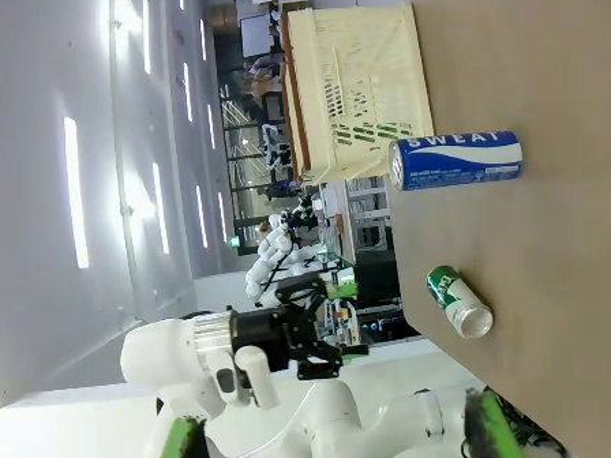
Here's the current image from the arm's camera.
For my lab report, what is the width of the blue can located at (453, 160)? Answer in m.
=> 0.049 meters
